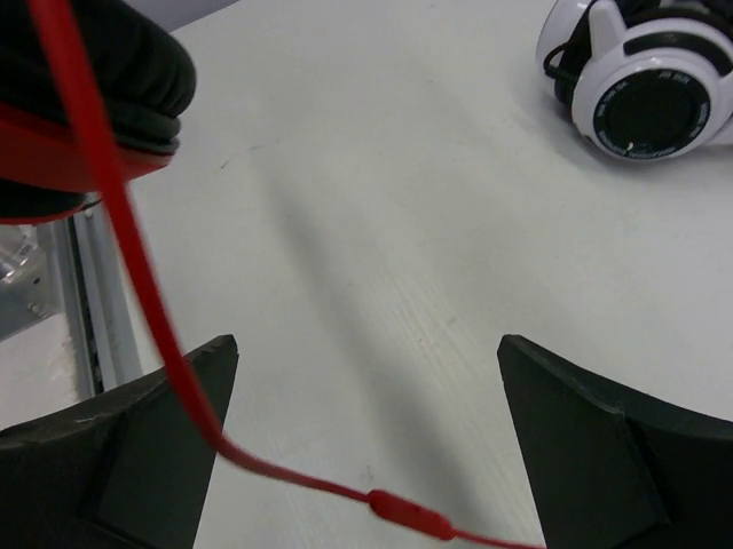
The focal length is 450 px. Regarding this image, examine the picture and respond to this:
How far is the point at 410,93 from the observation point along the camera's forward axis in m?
0.42

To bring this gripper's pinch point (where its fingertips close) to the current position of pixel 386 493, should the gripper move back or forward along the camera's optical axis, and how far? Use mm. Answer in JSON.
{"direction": "forward", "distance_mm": 106}

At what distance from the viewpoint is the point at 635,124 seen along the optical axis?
0.972ft

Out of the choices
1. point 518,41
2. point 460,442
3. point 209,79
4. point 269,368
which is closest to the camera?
point 460,442

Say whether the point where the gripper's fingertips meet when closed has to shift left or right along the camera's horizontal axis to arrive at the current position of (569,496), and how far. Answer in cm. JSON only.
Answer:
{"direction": "right", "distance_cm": 4.6}

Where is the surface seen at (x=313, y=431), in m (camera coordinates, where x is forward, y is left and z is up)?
(0.279, 0.037, -0.096)

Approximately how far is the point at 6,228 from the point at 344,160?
0.29 metres

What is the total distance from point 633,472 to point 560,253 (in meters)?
0.26

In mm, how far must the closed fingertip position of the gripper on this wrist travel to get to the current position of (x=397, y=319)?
159

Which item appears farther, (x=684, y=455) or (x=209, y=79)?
(x=209, y=79)

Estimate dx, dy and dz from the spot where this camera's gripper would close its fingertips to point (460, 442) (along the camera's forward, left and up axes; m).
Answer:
(0.113, -0.054, -0.073)

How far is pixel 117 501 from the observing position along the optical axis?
0.263ft

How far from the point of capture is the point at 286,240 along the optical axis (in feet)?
1.17

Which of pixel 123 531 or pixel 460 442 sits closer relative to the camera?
pixel 123 531

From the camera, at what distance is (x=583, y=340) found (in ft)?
0.92

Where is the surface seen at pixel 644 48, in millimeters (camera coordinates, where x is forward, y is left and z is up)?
(273, -167, 141)

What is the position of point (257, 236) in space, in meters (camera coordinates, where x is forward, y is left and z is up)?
(0.364, 0.093, 0.034)

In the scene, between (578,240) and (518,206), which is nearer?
(578,240)

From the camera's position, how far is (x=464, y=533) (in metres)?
0.24

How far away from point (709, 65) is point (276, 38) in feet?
1.35

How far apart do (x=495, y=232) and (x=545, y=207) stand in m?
0.04

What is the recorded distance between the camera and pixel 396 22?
1.568 feet

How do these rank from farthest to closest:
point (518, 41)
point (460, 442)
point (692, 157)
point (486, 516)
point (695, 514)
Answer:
point (518, 41)
point (692, 157)
point (460, 442)
point (486, 516)
point (695, 514)

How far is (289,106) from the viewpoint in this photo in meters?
0.44

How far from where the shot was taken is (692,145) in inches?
11.69

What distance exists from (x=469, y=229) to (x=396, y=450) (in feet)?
0.54

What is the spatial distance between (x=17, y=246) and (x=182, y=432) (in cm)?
36.7
